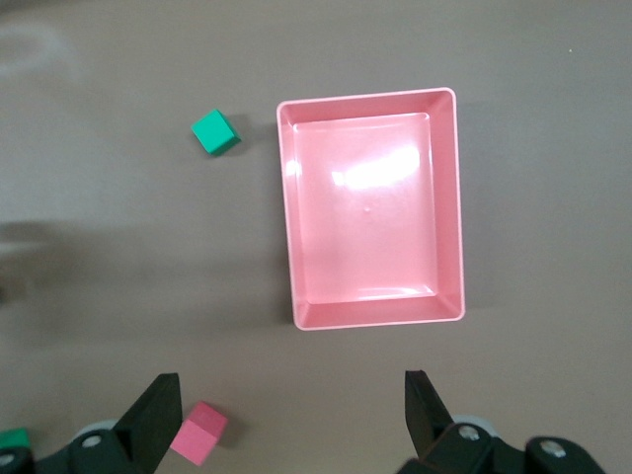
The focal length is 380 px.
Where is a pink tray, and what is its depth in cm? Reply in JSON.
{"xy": [369, 162], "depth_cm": 61.4}
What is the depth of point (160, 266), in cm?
65.0
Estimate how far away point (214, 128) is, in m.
0.572
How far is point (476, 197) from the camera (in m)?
0.614
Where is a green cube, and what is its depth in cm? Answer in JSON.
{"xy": [213, 130], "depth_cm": 57.2}
